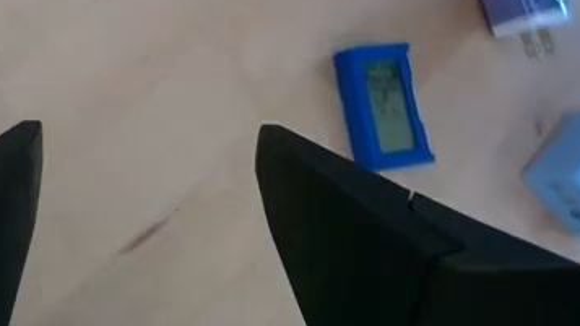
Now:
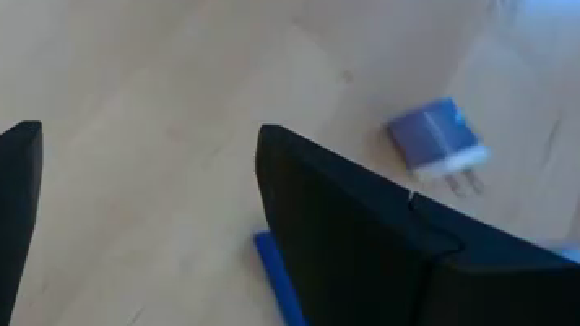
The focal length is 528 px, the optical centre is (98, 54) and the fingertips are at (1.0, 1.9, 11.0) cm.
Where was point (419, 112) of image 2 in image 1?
out of view
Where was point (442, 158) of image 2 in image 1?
[522, 17]
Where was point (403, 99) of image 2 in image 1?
out of view
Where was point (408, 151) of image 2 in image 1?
[490, 11]
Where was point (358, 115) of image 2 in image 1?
out of view
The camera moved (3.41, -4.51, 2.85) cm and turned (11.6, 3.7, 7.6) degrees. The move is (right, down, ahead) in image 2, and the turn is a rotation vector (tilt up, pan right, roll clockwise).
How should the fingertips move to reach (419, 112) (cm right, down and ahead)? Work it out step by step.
In image 1: out of view, so can't triangulate
Depth: about 27.8 cm
Right of the camera: about 17.1 cm
Down from the camera: about 3.1 cm
From the fingertips = (right, down, depth) - fingertips = (17.1, 3.1, 27.8) - (1.0, 1.9, 11.0) = (16.1, 1.2, 16.8) cm
Between the fingers? no
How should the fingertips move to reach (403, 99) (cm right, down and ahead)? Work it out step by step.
In image 1: out of view, so can't triangulate
Depth: about 30.9 cm
Right of the camera: about 18.0 cm
Down from the camera: about 2.7 cm
From the fingertips = (right, down, depth) - fingertips = (18.0, 2.7, 30.9) - (1.0, 1.9, 11.0) = (17.0, 0.8, 19.9) cm
Between the fingers? no
